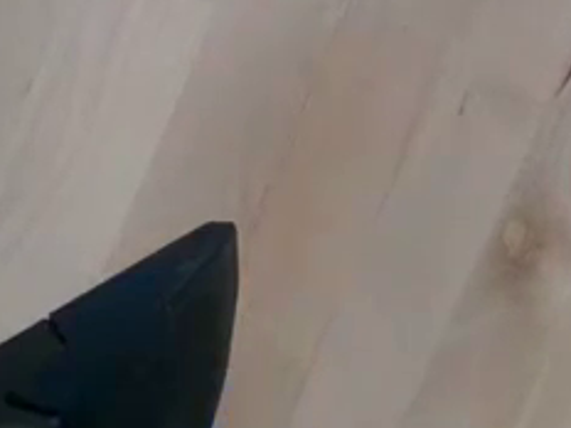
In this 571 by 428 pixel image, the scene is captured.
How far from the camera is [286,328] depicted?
341mm

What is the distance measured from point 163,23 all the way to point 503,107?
145mm

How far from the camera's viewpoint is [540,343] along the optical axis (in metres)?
0.348

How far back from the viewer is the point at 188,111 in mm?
325

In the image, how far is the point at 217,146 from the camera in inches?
12.90

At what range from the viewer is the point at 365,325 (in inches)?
13.50

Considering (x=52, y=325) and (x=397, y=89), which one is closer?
(x=52, y=325)

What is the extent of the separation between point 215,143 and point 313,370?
10.4 centimetres

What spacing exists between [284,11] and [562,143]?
13.2 centimetres

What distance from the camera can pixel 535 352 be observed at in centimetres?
34.9

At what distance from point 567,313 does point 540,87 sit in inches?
3.95

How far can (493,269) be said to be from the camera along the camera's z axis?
34.2cm

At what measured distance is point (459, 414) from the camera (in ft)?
1.152

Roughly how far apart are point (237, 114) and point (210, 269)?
0.234 metres

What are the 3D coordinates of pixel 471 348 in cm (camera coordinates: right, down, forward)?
(8.1, 5.8, 34.7)

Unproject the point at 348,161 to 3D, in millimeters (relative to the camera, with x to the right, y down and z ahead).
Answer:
(27, -22, 331)

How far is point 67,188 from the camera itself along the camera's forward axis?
327 mm

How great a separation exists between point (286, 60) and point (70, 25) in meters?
0.086

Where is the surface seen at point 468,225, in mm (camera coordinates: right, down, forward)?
(79, 4, 338)
